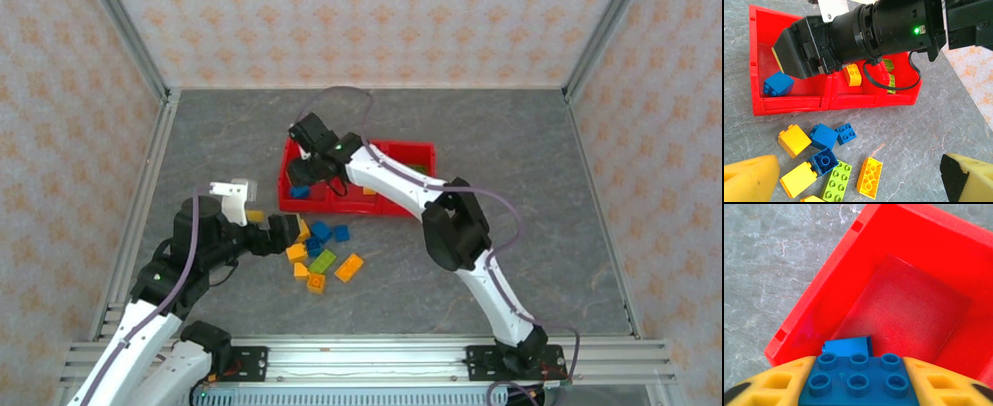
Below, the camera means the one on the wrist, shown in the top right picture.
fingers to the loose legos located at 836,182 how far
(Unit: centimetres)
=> Around 20 cm.
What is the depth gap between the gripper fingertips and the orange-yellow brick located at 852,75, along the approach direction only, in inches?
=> Around 12 in.
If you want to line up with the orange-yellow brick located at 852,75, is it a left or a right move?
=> Left.
